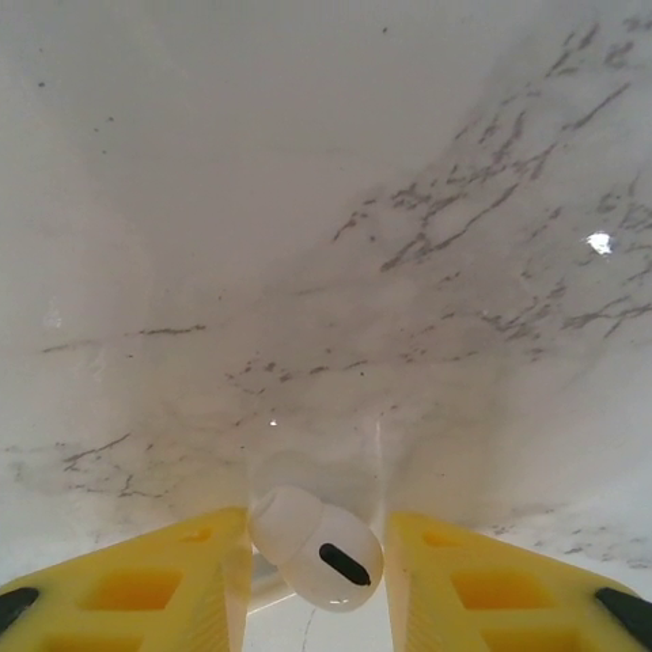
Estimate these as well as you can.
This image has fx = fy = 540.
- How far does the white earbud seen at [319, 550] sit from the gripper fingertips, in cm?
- 0.6 cm
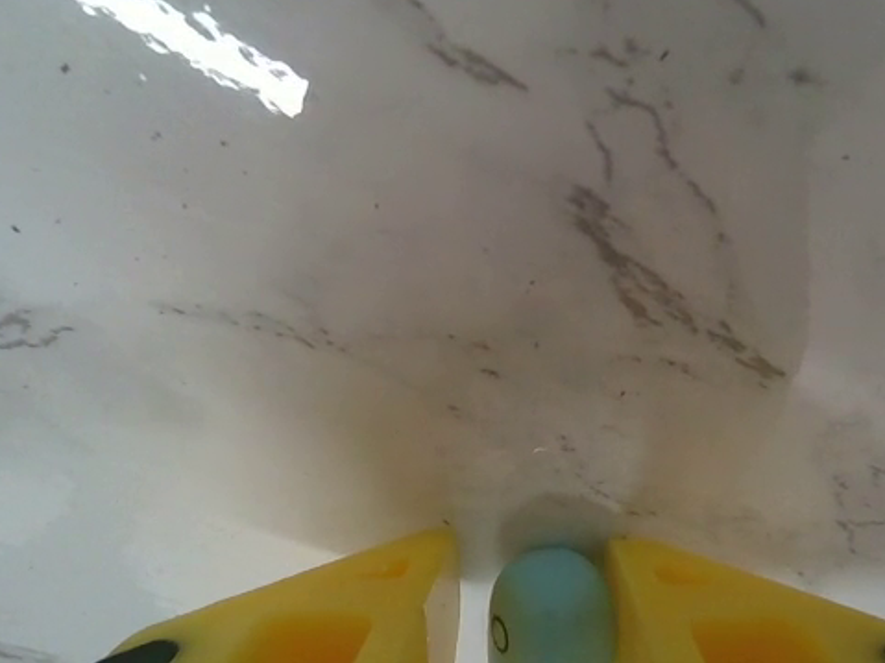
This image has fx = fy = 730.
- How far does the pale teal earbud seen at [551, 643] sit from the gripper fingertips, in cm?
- 1.3 cm
